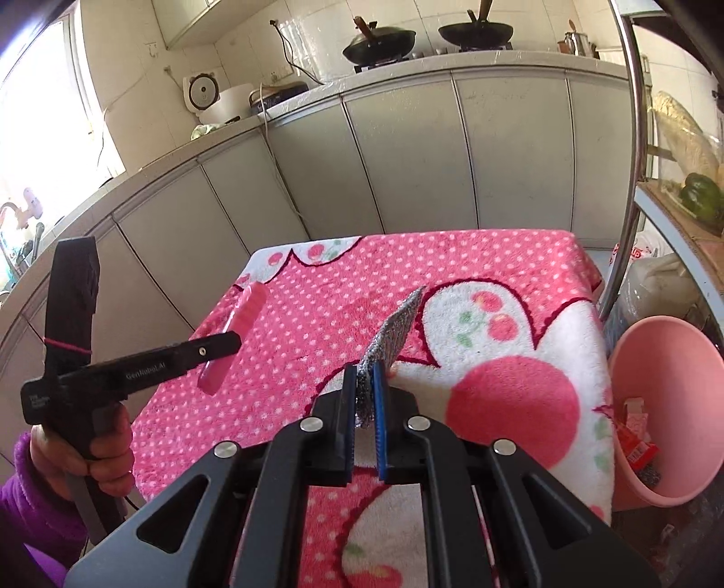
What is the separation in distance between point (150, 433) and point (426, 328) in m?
0.367

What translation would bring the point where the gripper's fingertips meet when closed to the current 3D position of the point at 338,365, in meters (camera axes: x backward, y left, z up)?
(-0.139, 0.026, -0.030)

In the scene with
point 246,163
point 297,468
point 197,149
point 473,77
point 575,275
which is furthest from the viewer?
point 246,163

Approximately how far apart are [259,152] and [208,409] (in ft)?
3.381

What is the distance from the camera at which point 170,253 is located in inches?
26.09

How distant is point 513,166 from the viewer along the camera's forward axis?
78.3cm

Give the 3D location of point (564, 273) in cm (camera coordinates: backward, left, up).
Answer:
(-24.4, -21.7, 2.6)

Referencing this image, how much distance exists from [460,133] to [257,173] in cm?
76.9

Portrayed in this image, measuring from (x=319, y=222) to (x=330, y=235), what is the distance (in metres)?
0.081

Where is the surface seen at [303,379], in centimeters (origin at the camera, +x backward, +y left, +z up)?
(-26.7, 6.0, -8.1)

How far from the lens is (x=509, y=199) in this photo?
2.875 feet

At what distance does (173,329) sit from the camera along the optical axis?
0.676 m

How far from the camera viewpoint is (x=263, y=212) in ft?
3.360

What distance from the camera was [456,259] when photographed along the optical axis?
0.325m

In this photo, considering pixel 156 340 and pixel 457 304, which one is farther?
pixel 156 340

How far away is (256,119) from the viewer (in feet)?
2.969

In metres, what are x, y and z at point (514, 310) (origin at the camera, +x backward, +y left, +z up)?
(-0.247, -0.149, -0.013)

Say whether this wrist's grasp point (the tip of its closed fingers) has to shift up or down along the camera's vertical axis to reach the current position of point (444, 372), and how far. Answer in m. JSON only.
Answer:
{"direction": "down", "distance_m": 0.028}

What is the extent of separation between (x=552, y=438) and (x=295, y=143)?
3.836 ft

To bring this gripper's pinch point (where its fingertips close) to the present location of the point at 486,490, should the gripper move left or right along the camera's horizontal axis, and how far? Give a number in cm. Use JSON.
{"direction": "right", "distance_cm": 3.5}

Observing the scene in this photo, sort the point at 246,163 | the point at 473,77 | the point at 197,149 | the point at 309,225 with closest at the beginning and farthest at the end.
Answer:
the point at 473,77, the point at 197,149, the point at 246,163, the point at 309,225

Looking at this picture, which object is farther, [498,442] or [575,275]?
[575,275]

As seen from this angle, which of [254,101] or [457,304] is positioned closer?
[457,304]

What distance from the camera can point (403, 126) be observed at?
32.39 inches

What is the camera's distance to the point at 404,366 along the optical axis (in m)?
0.245

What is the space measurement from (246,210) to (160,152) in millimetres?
682

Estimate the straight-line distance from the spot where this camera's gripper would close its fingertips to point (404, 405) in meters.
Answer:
0.036
